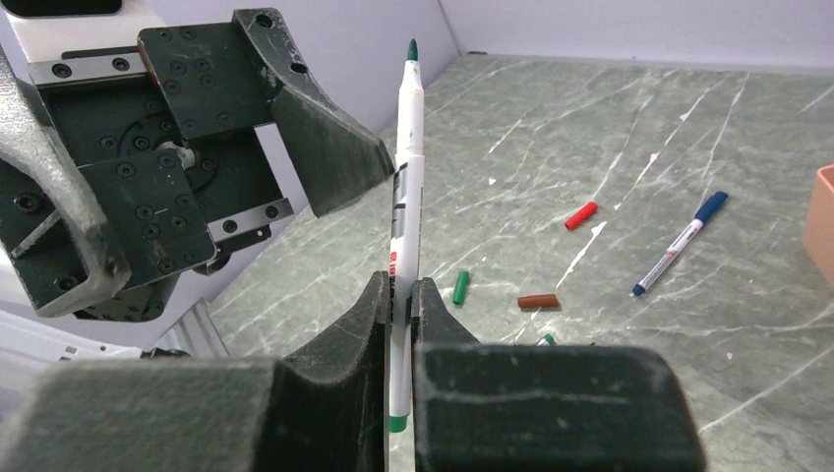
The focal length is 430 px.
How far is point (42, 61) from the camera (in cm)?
16.1
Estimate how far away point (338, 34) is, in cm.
75.7
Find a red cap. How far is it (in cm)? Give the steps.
Location: (589, 208)
Edges: (567, 228), (595, 204)
Size in pixels = sqrt((595 - 567)^2 + (228 - 204)^2) = 37 px
True size: about 4.4 cm
Depth = focal length * true size / size in pixels = 430 * 4.4 / 37 = 51.1 cm
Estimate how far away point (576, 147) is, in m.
0.579
